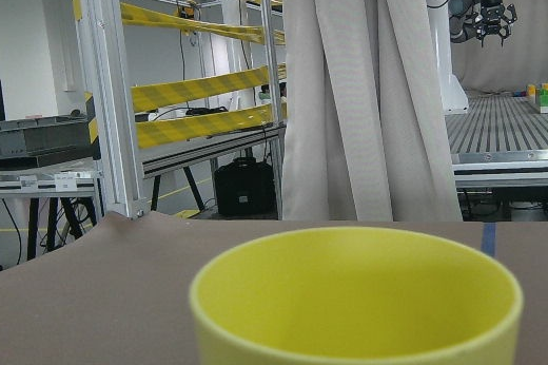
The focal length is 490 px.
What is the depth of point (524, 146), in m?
1.039
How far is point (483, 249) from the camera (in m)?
0.371
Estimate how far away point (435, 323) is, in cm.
14.2
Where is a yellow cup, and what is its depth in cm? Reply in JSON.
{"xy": [329, 303], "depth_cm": 15.5}
